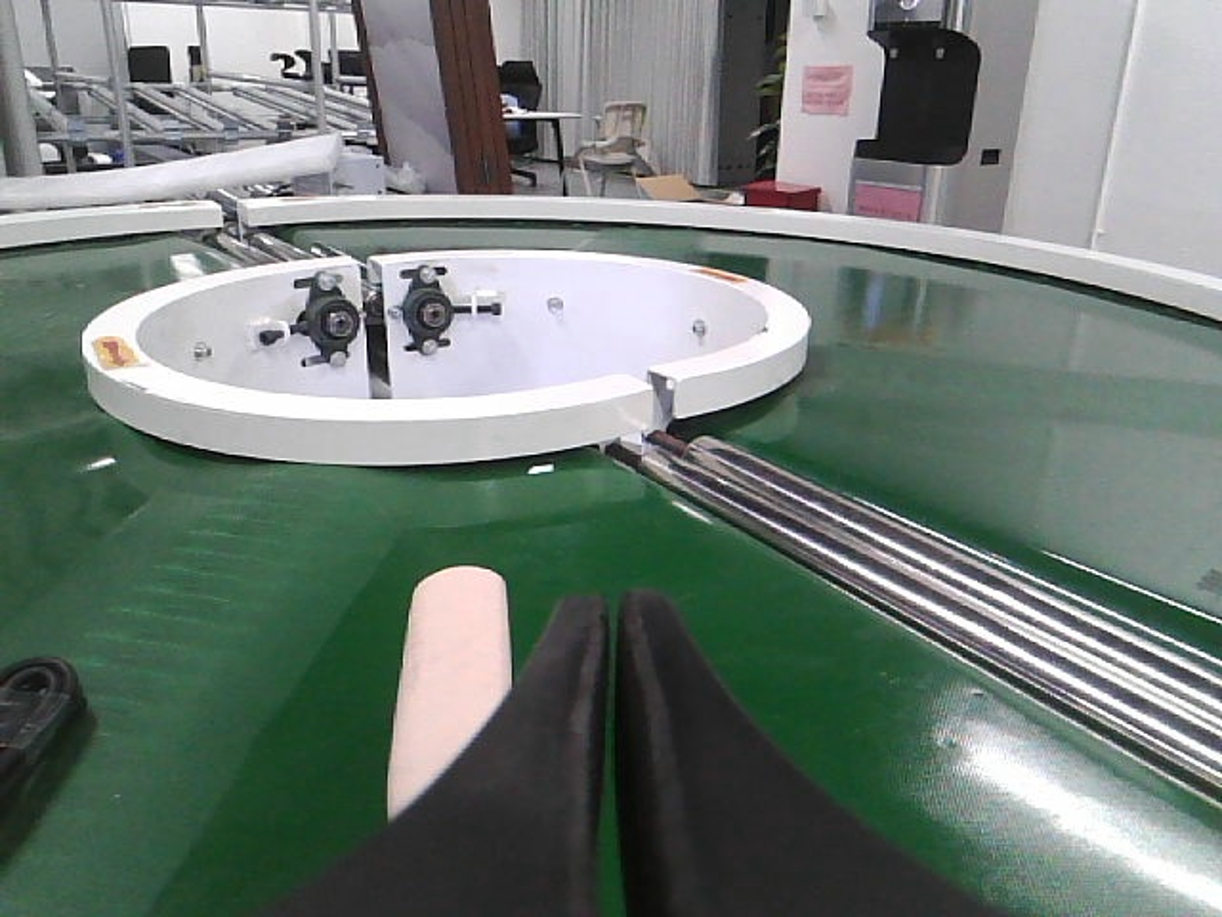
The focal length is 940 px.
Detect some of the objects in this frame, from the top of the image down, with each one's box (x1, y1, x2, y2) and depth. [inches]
- black mechanical part: [401, 266, 456, 355], 44.0 in
- black mechanical part: [290, 271, 361, 367], 41.1 in
- metal rod: [636, 437, 1222, 797], 16.7 in
- black mechanical part: [0, 657, 86, 804], 14.5 in

